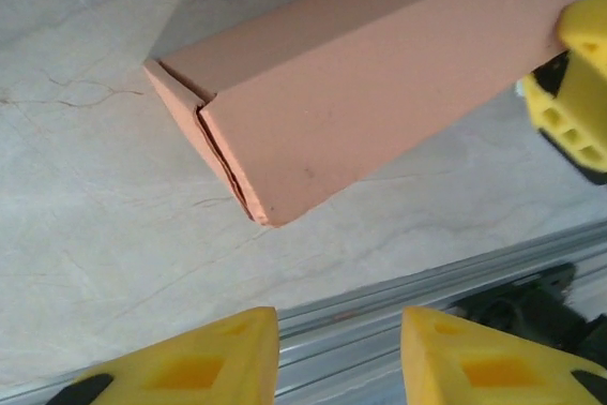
Determine whether the gripper is lined up with the box at (364, 93) to a tolerance of 2 cm. Write 1 for yes and 0 for no.

0

tcp to the box at (364, 93) along the approach axis, how far
Report lengths in cm. A rough figure will do.

6

